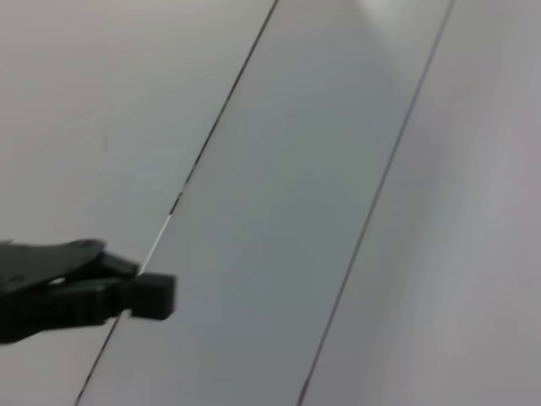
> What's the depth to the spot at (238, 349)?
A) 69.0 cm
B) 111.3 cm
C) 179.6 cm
A) 69.0 cm
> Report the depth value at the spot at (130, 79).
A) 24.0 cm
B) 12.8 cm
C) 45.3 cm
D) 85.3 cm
D) 85.3 cm
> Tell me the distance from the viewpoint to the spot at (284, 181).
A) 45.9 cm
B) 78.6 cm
B) 78.6 cm
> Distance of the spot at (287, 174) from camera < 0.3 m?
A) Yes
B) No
B) No
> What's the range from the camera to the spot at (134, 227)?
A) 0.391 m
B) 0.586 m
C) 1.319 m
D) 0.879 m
D) 0.879 m
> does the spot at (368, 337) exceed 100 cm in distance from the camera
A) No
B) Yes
A) No
